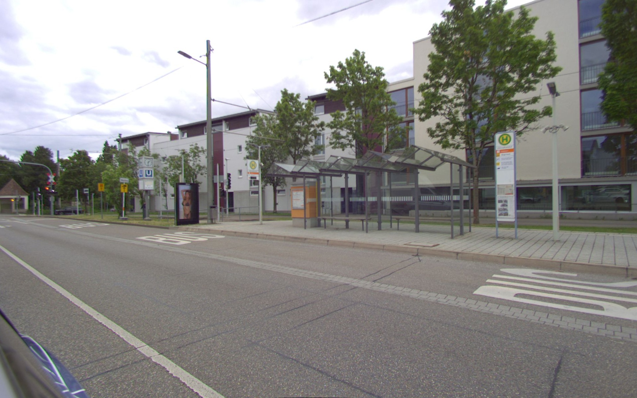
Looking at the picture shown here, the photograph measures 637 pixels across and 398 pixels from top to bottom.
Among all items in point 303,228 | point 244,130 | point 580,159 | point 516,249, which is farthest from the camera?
point 244,130

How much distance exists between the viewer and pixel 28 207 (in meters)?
61.1

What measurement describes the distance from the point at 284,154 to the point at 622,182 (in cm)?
2335

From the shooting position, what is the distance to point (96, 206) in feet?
229

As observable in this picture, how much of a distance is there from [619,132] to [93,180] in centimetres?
6266

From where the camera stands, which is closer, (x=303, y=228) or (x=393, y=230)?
(x=393, y=230)

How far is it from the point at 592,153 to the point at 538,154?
12.7ft

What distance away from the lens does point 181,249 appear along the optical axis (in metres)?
11.0

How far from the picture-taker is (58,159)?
211 feet

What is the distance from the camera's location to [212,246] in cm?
1140

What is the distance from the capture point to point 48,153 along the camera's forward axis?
6354cm

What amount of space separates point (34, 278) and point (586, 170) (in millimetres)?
24583

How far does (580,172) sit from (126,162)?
158ft

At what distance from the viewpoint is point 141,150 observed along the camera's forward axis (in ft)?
156

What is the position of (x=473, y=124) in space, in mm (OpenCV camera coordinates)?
(8045, -3588, 16637)

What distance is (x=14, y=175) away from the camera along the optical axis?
6283 centimetres

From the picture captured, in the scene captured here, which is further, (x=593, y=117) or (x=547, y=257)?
(x=593, y=117)

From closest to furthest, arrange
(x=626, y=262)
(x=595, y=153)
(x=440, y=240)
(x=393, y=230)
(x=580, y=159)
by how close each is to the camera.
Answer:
1. (x=626, y=262)
2. (x=440, y=240)
3. (x=393, y=230)
4. (x=580, y=159)
5. (x=595, y=153)

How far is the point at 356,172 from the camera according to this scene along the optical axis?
13.9 meters

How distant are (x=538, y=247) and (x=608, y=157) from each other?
16062 mm

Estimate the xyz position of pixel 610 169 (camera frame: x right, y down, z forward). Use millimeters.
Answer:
(18672, -1746, 20834)

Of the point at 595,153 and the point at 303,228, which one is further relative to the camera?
the point at 595,153

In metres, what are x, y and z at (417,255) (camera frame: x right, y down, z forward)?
(2.65, 1.43, 8.41)
